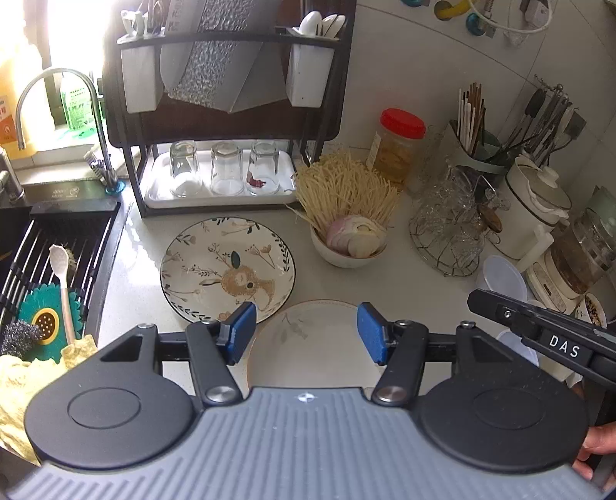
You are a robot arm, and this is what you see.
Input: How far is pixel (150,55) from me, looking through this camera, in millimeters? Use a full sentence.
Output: From the lens, pixel (150,55) is about 251 millimeters away.
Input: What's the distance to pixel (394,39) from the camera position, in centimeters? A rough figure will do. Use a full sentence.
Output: Pixel (394,39) has a depth from the camera of 42 centimeters.
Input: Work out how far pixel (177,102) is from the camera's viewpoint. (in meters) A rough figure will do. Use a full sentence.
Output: In camera coordinates, pixel (177,102) has a depth of 0.39 meters.
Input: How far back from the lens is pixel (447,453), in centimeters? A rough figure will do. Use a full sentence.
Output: In this image, the depth of pixel (447,453) is roughly 4 centimeters.
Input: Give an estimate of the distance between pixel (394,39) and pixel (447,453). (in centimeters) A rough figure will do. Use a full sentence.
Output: distance from pixel (394,39) to pixel (447,453) is roughly 58 centimeters
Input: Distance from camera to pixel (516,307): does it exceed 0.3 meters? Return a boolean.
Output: False
